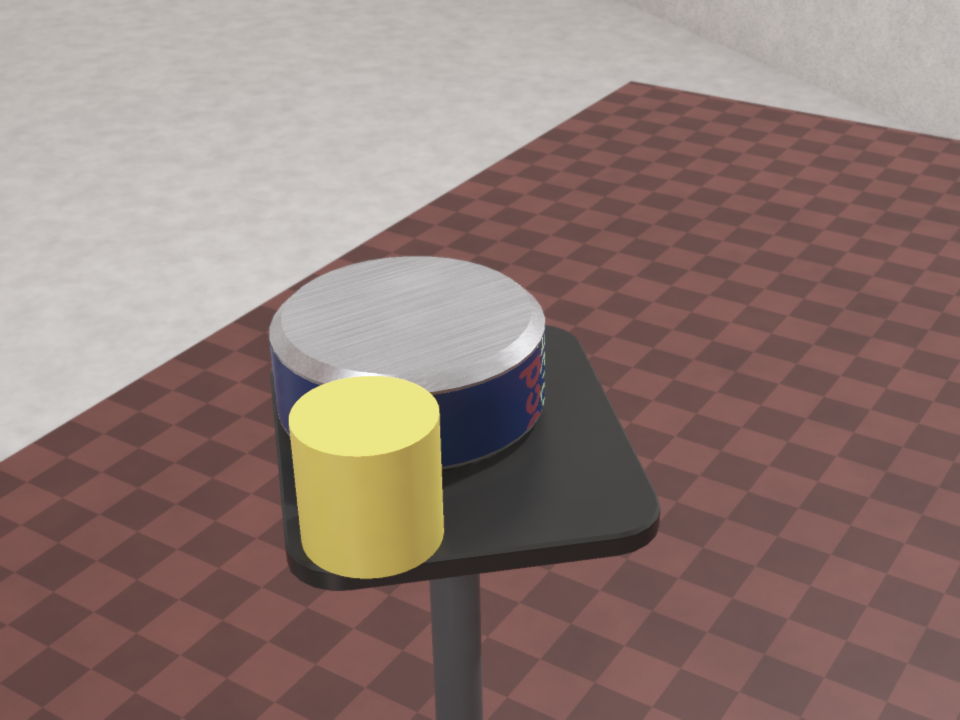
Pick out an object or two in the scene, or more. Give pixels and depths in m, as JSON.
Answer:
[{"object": "cylinder", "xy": [368, 475], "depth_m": 0.341}]

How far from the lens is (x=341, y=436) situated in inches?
13.62

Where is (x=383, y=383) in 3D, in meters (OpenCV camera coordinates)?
(-0.026, 0.006, 0.368)

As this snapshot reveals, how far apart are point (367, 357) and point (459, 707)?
14.7cm

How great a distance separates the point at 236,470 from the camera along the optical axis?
0.772m

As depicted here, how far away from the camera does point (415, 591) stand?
2.221 feet

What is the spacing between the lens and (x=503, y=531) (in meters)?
0.374

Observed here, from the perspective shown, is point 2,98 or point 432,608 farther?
point 2,98

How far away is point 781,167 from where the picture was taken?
115.2 centimetres

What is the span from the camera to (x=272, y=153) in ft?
10.837

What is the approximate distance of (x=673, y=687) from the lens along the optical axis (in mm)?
615

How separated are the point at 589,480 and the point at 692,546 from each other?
0.326 metres

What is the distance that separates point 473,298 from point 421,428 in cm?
8.2

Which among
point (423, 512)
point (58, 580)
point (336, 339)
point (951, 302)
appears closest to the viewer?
point (423, 512)

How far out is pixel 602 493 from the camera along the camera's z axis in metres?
0.389

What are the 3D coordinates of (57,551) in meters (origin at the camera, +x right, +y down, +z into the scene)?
(-0.223, 0.101, 0.710)

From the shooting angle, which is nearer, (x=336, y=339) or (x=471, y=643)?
(x=336, y=339)

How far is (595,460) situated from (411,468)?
3.08 inches
